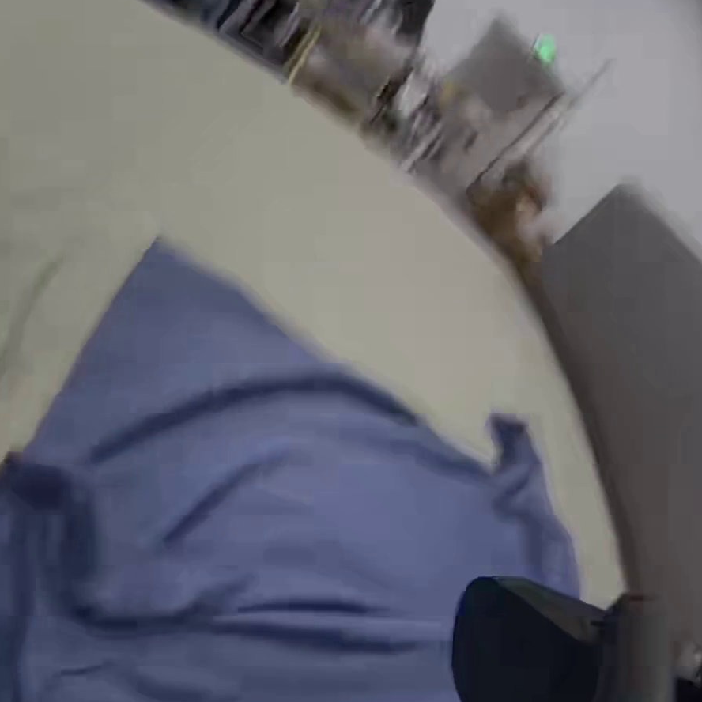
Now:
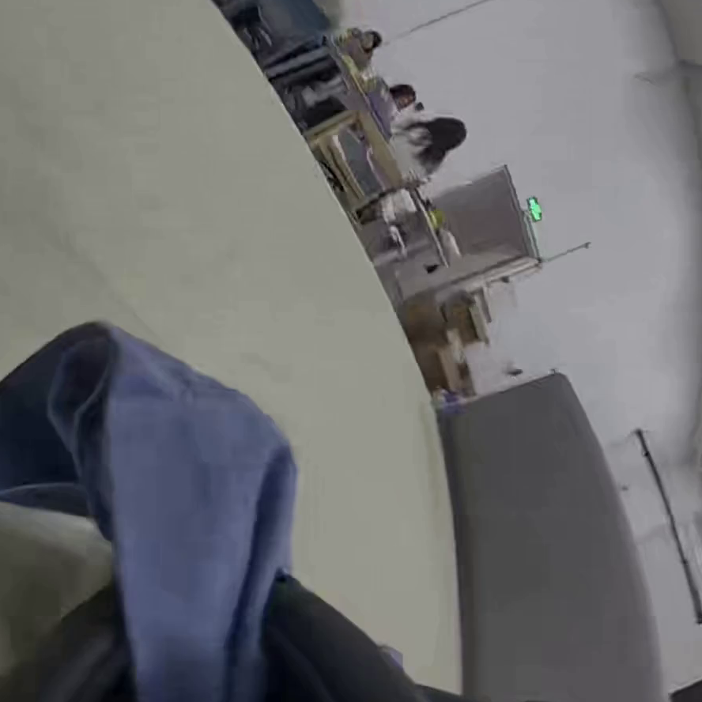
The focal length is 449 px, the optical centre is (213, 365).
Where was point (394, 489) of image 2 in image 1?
[467, 357]
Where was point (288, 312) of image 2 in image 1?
[243, 201]
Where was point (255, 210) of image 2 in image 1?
[179, 125]
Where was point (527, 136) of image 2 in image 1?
out of view
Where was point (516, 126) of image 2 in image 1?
out of view
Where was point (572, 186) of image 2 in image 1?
[567, 13]
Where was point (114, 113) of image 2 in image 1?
out of view
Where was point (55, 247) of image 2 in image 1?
out of view
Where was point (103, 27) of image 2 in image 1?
out of view
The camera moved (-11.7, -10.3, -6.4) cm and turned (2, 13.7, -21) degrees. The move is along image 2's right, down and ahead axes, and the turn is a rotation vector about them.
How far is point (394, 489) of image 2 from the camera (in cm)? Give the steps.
Same point in image 1: (467, 357)
Lens distortion: too large to triangulate
Depth ≈ 75.1 cm
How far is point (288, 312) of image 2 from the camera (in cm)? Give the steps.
Same point in image 1: (243, 201)
Lens distortion: too large to triangulate
Depth ≈ 57.4 cm
